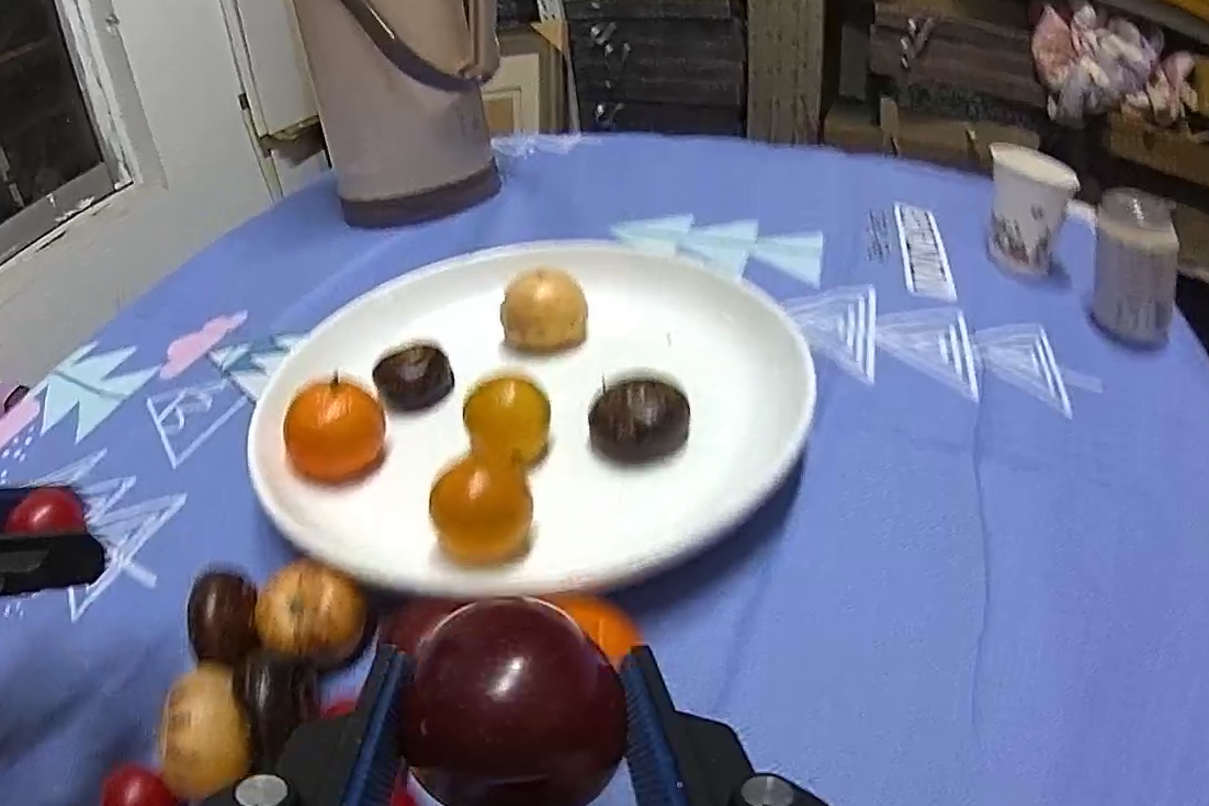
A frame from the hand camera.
### If a hook dragged the paper cup horizontally until it reached the nearer side edge of the picture, would it move right or left?
right

### If pixel rows were numbered from the bottom of the photo upward, which of the paper cup or the tall beige thermos jug would sit on a lower-numbered row?
the paper cup

### If a banner gradually covered the image from the top down, which of the dark round fruit near x=640, y=418 or the dark brown fruit near x=219, y=606 would be hidden first?
the dark round fruit

### Counting the dark brown fruit near x=219, y=606 and the paper cup, how many lie further left in the image than the paper cup: none or one?
one

### To close the gap between the dark round fruit near x=640, y=418 and the dark brown fruit near x=219, y=606 by moving only the dark round fruit near x=640, y=418, which way should the arm slide it in the image, left or right?
left

### Would a student be correct in claiming the camera is closer to the dark brown fruit near x=219, y=606 than to the tall beige thermos jug?
yes

